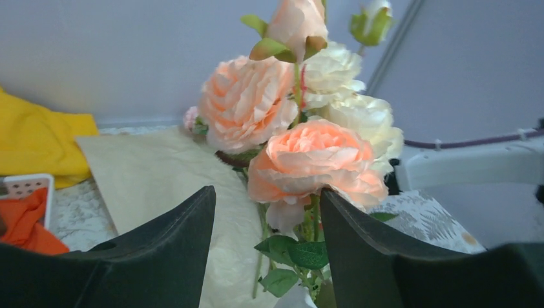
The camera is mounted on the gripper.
range to the spot at x=181, y=206 ... 11.6 cm
the spot at x=35, y=116 observed depth ... 59.0 cm
the spot at x=353, y=73 vs the spot at x=125, y=18 farther ... the spot at x=125, y=18
